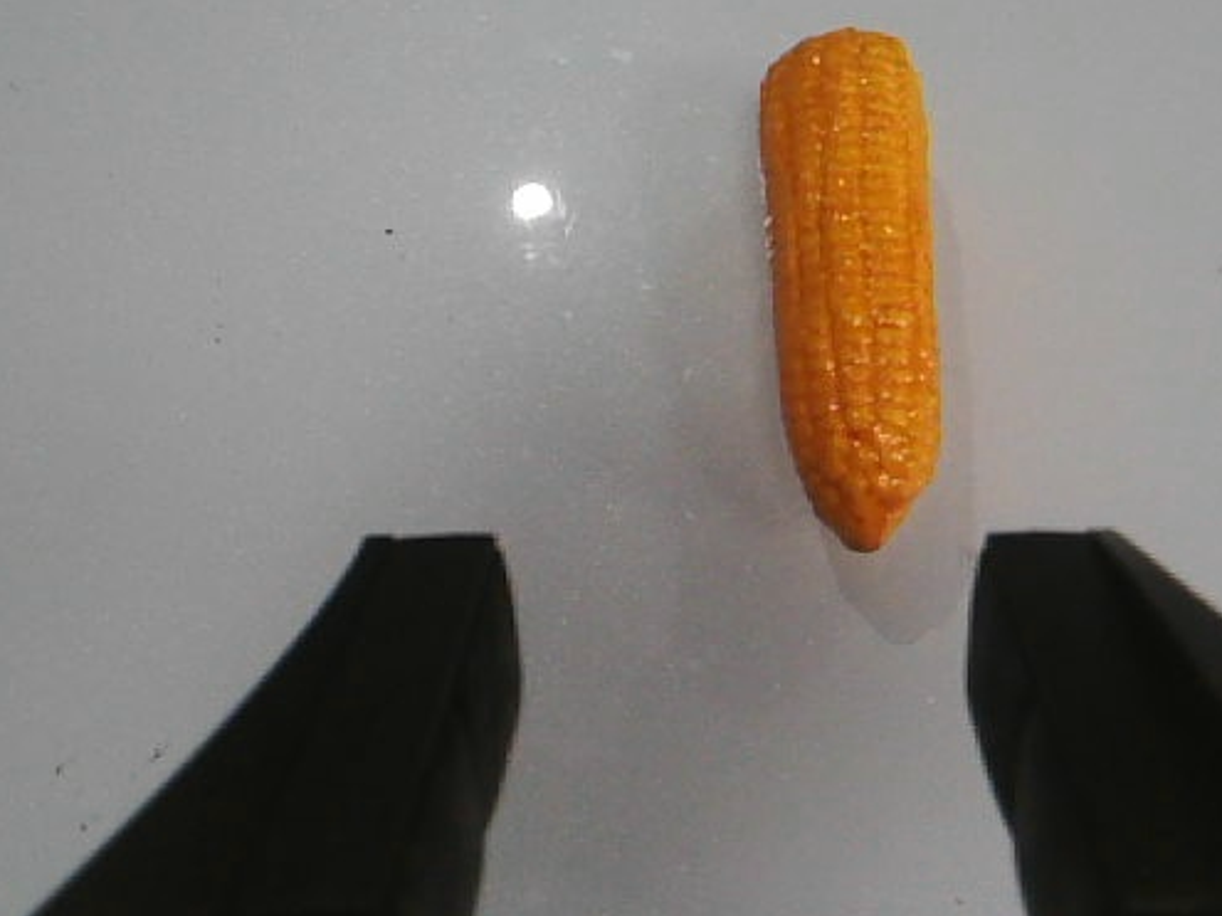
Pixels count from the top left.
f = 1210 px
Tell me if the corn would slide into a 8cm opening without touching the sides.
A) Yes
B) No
A)
